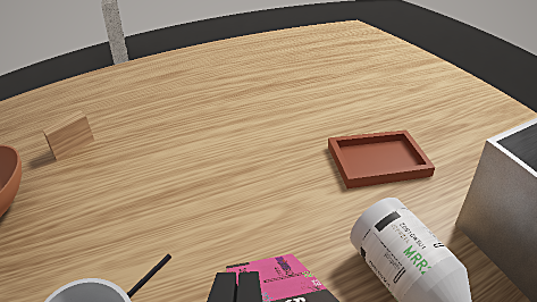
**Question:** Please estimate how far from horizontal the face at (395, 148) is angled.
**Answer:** 0 degrees

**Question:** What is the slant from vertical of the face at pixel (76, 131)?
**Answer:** 0 degrees

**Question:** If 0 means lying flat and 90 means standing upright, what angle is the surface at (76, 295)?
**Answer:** 89 degrees

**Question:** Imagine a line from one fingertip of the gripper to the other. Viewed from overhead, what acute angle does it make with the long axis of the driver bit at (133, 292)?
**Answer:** 54 degrees

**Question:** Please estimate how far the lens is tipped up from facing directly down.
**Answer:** 55 degrees

